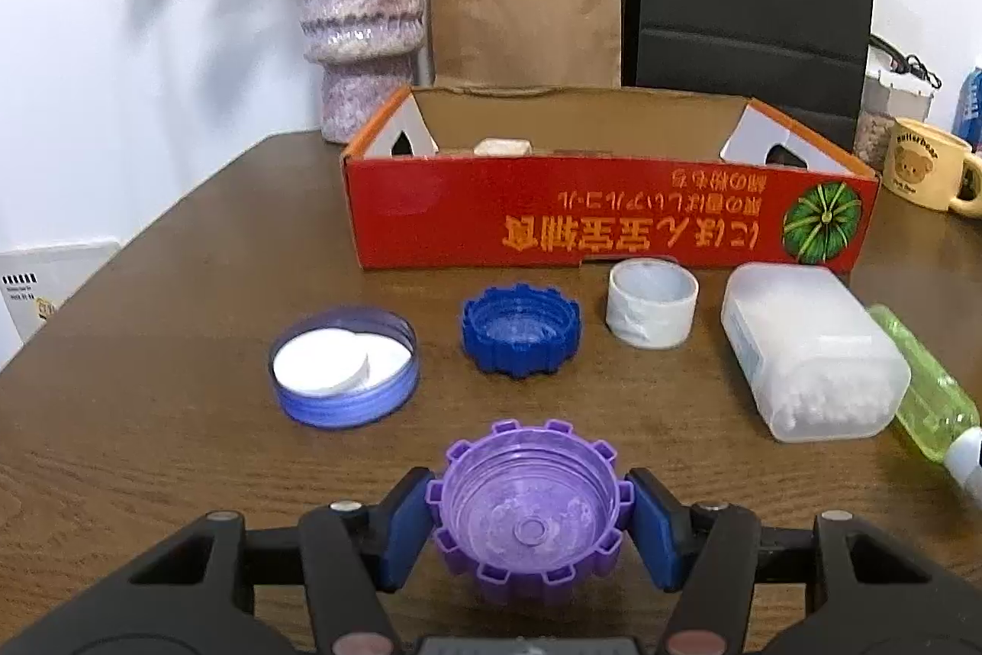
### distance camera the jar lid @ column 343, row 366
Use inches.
~9.1 in.

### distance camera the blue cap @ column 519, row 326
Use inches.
~10.6 in.

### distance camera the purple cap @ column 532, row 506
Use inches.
~5.8 in.

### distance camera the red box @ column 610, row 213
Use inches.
~12.7 in.

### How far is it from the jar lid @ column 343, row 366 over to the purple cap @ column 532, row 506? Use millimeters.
~121 mm.

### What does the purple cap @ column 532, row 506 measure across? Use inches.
~1.9 in.

